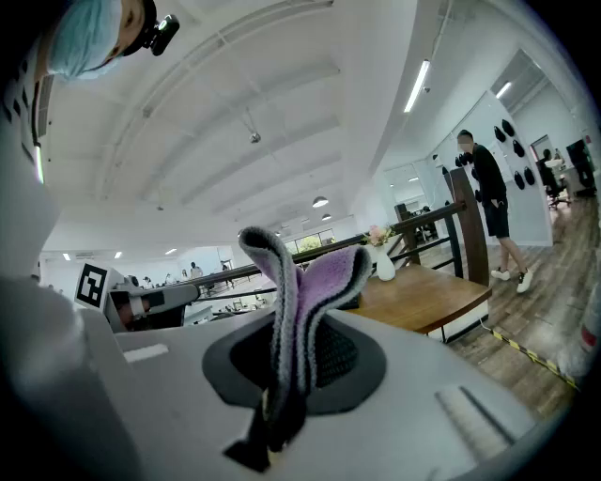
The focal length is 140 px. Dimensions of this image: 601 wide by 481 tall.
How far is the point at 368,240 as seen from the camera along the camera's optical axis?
0.87m

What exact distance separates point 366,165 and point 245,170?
11.844ft

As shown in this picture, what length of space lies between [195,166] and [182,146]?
2.866 ft

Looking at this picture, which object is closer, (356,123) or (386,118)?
(386,118)

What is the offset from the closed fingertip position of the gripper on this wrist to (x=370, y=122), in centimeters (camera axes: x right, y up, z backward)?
(116.9, 191.6, -165.3)

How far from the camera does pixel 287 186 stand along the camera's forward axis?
18.273ft

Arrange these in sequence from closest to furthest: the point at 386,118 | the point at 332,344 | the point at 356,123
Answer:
the point at 332,344, the point at 386,118, the point at 356,123

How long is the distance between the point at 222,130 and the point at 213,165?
1.32 meters

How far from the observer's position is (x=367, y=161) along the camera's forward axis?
258.1 centimetres

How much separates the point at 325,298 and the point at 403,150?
4.93m

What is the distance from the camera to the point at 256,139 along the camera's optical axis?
2.29 metres

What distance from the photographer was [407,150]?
3.07 m

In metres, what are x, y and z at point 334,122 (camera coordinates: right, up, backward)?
(0.998, 3.142, -3.158)

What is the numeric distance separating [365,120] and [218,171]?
4224mm

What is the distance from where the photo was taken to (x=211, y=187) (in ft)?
14.88

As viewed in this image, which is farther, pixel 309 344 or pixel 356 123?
pixel 356 123

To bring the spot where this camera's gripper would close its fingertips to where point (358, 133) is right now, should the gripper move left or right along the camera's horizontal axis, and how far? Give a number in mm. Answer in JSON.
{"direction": "right", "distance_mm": 1254}

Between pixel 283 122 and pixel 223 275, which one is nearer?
pixel 223 275

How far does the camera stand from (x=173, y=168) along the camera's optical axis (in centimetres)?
305.9

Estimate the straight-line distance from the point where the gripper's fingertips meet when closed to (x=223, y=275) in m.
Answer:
1.66

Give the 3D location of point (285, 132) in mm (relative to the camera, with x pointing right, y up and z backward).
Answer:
(-338, 2810, -3262)

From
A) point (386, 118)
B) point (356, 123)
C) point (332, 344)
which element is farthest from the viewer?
point (356, 123)

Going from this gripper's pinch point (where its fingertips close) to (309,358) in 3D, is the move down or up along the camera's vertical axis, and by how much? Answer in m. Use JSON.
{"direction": "down", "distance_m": 0.020}

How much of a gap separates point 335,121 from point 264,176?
2.88m

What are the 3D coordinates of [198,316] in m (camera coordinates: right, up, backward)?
(-1.043, -0.813, -1.216)

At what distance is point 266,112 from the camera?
8.265 ft

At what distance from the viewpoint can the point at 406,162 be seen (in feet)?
10.60
